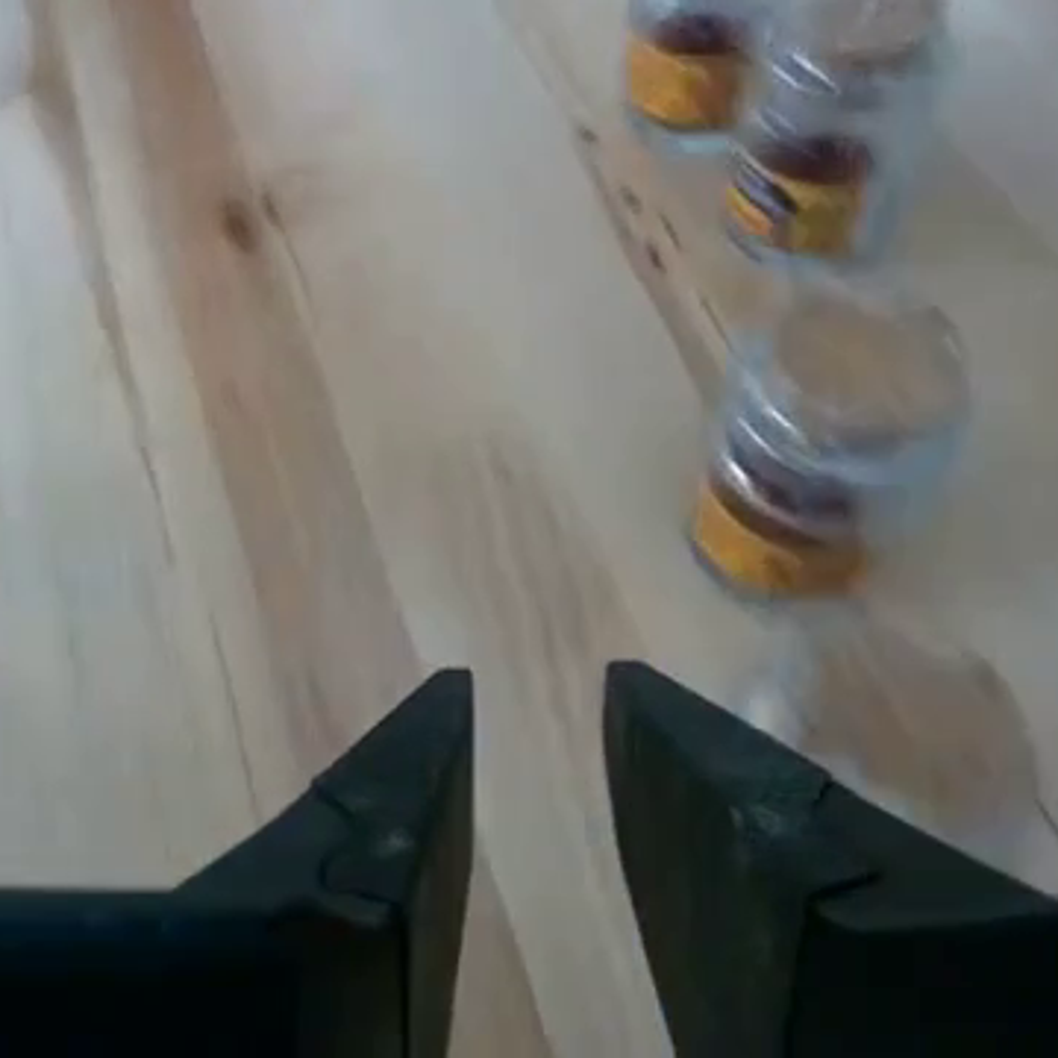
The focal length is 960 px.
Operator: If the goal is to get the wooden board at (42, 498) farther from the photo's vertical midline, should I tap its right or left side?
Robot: right
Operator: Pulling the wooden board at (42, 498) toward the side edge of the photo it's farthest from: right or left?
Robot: right
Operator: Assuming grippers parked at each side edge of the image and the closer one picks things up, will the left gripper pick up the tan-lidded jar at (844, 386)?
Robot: no
